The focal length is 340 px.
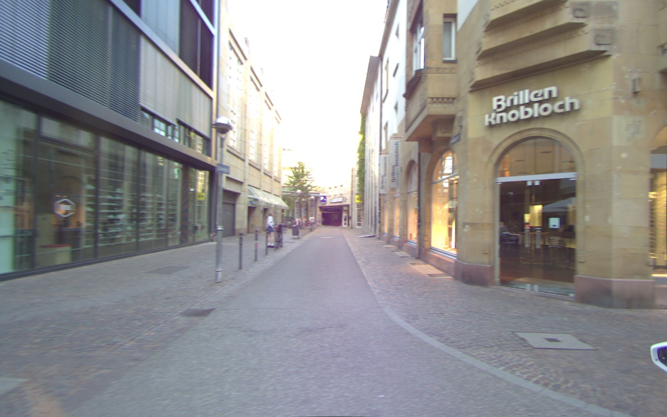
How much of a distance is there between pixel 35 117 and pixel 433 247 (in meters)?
11.1

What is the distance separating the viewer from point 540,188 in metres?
22.2

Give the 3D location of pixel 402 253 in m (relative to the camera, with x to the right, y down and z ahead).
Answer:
(2.55, 1.55, 13.05)

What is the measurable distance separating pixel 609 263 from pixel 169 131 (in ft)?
48.9

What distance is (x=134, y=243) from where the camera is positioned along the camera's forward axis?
12020 mm

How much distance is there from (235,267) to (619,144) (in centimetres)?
911

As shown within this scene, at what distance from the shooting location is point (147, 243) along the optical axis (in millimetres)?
14612

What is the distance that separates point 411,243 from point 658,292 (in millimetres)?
8347

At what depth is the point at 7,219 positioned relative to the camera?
303 inches

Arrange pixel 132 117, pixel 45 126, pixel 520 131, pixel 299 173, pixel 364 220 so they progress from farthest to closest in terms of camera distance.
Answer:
pixel 299 173 > pixel 364 220 > pixel 132 117 > pixel 45 126 > pixel 520 131

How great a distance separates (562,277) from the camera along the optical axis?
27.0 feet

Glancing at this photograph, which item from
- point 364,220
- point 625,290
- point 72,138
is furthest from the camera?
point 364,220

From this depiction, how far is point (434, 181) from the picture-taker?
11.5m

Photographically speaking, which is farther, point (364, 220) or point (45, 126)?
point (364, 220)

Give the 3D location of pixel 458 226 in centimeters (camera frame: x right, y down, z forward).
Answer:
(289, 36, 807)

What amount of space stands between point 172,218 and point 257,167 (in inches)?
616

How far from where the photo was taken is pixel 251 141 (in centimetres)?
2921

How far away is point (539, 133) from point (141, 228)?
1539 centimetres

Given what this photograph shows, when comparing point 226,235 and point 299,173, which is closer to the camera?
point 226,235

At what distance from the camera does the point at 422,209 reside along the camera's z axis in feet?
37.9

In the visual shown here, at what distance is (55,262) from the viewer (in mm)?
9064

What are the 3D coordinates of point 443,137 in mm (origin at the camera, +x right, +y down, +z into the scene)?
(2888, -1901, 9195)

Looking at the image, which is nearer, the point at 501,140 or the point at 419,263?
the point at 501,140
